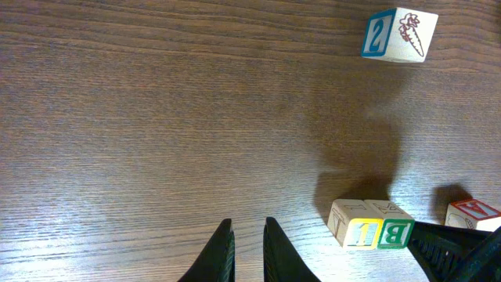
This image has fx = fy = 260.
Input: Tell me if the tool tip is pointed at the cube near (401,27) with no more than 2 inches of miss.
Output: No.
